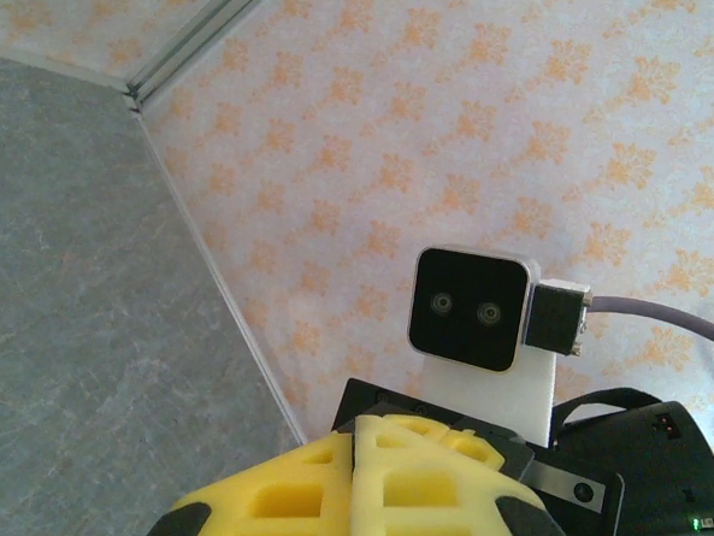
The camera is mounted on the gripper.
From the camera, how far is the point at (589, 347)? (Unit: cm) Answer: The point at (589, 347) sits about 59.8 centimetres away.
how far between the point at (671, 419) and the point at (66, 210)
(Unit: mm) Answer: Around 565 millimetres.
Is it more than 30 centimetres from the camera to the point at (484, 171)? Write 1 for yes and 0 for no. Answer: 1
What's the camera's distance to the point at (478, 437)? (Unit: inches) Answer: I'd estimate 6.0 inches.
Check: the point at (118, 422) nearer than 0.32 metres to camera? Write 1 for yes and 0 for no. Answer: 0
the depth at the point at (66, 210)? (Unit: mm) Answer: Depth: 512 millimetres.
